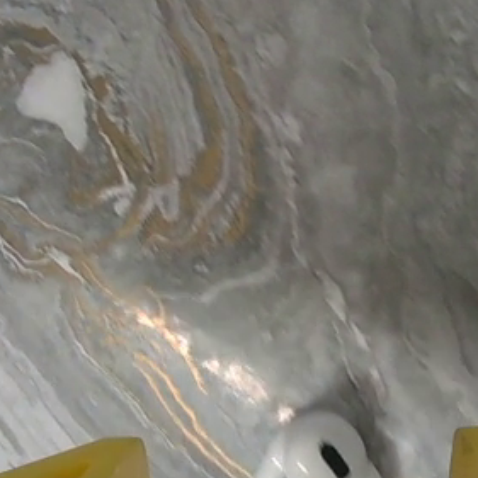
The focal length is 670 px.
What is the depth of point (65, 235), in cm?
15.1
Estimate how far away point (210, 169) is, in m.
0.134
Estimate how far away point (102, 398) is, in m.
0.152
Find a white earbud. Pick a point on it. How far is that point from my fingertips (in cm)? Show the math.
Where the fingertips would meet: pixel (299, 462), depth ≈ 9.4 cm
White earbud: pixel (317, 456), depth ≈ 11.6 cm
Ahead = object depth − fingertip depth = 11.6 − 9.4 = 2.2 cm
Right of the fingertips ≈ 0.3 cm
Down from the fingertips ≈ 0.8 cm
Total distance = √(ahead² + right² + down²) = √(2.2² + 0.3² + 0.8²) = 2.4 cm
